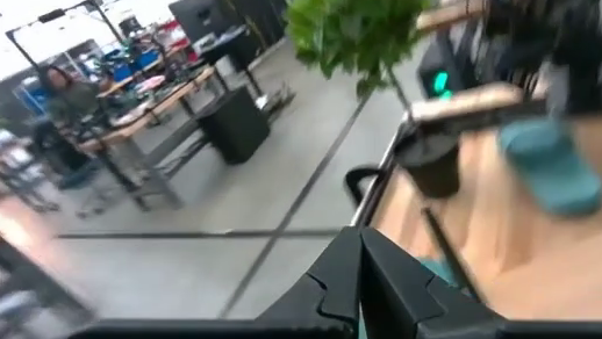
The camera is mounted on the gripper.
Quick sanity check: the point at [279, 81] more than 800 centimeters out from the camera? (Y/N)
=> N
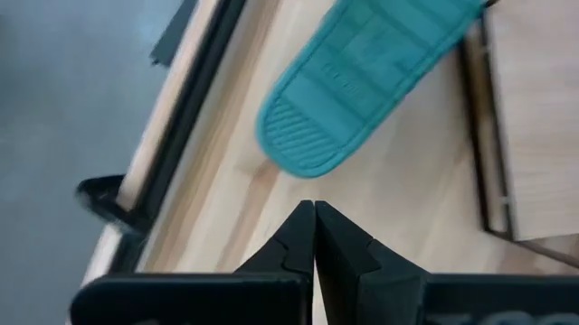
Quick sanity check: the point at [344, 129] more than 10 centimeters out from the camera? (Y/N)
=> Y
